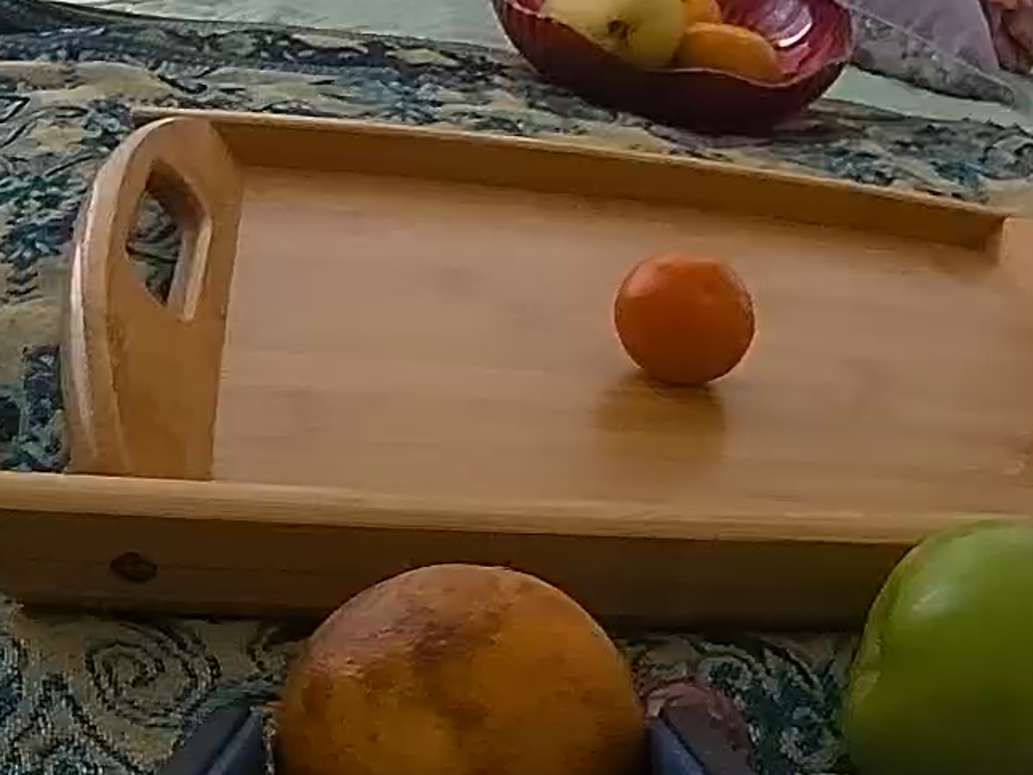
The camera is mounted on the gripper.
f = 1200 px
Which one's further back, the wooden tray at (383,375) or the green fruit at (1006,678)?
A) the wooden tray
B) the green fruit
A

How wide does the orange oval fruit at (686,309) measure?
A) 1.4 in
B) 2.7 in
A

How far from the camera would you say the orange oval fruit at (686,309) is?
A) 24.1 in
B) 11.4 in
B

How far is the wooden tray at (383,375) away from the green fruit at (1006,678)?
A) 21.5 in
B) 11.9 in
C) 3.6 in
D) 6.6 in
D

